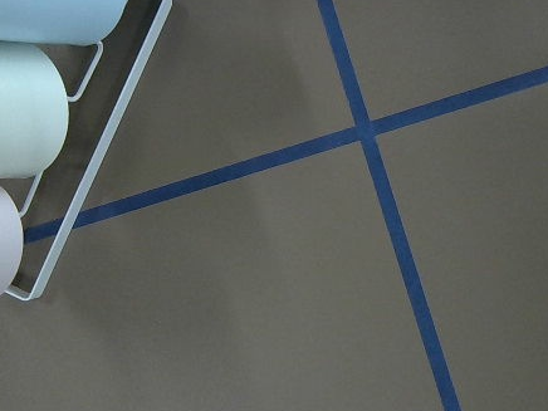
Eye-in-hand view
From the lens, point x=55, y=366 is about 40.0 centimeters away.
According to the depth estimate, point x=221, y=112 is 38.7 centimeters from the camera.
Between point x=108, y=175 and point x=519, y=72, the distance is 27.6 centimeters.
